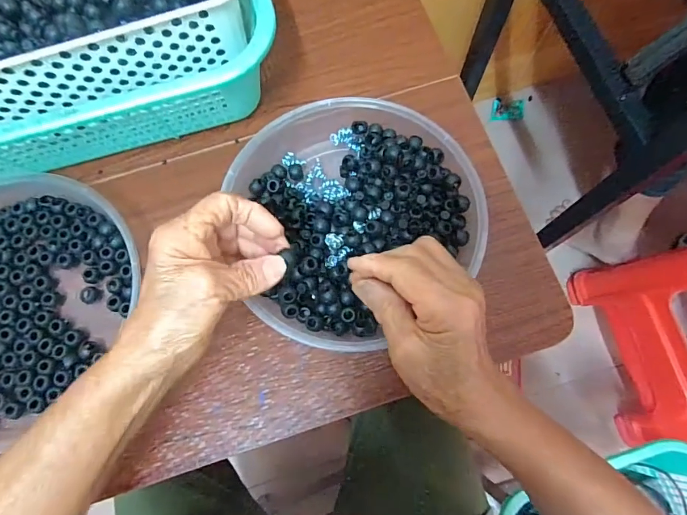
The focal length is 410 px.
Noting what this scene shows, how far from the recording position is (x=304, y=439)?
0.900 metres

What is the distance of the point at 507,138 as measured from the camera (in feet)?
3.490

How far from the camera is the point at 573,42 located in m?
0.496

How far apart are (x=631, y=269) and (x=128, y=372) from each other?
860mm

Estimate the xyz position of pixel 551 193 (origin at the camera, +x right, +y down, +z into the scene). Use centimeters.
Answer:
(52.0, -16.0, 101.8)

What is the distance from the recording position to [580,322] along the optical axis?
2.915ft

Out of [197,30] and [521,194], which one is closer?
[197,30]

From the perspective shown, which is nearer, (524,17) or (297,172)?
(297,172)

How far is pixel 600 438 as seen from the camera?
84.6cm

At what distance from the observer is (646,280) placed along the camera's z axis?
72.3 centimetres

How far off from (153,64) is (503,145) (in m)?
0.925

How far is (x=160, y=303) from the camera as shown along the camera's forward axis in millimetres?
233

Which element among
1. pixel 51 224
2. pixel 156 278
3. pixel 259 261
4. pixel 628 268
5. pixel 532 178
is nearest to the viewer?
pixel 156 278

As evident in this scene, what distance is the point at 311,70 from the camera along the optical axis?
0.444 metres

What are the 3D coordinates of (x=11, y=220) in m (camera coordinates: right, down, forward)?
(-0.319, -0.036, 0.390)

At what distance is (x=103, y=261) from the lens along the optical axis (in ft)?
1.243

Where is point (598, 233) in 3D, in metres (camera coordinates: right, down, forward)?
(0.520, -0.049, 0.829)

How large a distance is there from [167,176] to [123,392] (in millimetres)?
252

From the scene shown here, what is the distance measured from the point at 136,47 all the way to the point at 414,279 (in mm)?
304

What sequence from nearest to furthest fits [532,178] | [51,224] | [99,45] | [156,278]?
1. [156,278]
2. [99,45]
3. [51,224]
4. [532,178]

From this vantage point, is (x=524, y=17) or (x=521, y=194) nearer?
(x=524, y=17)

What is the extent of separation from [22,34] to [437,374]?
430mm

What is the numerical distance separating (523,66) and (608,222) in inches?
18.32
